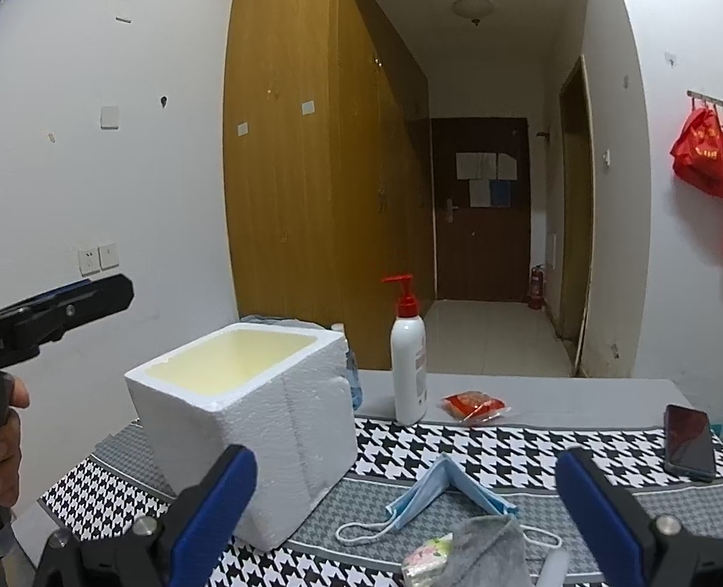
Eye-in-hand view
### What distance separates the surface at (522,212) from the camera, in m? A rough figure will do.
Approx. 3.51 m.

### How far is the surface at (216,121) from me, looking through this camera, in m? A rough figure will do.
Approx. 1.56 m.

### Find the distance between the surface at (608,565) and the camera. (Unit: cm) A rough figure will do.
Approx. 5 cm.

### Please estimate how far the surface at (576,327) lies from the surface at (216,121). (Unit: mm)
Approx. 2812 mm.

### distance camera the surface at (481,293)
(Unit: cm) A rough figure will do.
Approx. 386 cm.

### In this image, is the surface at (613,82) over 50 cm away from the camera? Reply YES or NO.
YES.

